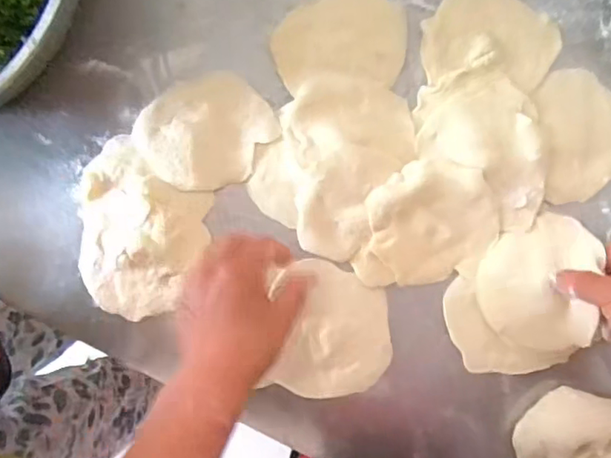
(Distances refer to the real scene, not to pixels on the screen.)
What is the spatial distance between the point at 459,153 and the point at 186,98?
0.23 m

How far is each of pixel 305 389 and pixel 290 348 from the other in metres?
0.04

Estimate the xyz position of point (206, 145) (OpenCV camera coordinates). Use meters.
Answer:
(-0.084, -0.071, 0.484)

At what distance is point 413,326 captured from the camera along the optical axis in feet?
1.57

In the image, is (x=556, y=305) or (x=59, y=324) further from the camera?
(x=59, y=324)

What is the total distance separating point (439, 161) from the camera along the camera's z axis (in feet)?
1.52

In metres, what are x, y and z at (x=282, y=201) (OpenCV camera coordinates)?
(-0.019, -0.023, 0.485)

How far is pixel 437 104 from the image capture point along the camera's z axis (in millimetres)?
474

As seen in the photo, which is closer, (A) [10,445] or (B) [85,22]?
(B) [85,22]

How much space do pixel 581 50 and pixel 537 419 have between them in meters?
0.30

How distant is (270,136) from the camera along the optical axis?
0.48 meters

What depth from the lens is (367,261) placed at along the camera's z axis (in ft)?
1.56

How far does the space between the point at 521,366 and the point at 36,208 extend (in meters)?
0.43

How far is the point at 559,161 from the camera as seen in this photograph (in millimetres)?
468

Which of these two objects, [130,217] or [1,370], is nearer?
[130,217]

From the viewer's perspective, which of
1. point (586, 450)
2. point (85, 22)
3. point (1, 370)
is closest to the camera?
point (586, 450)

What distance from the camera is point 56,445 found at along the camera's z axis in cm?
67.0

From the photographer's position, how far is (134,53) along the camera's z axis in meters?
0.50

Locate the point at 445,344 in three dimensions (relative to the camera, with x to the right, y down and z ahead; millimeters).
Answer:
(116, 96, 474)

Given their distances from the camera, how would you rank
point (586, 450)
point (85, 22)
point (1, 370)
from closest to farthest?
1. point (586, 450)
2. point (85, 22)
3. point (1, 370)

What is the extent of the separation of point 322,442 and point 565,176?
302 millimetres

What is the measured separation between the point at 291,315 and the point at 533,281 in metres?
0.19

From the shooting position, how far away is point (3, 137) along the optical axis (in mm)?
506
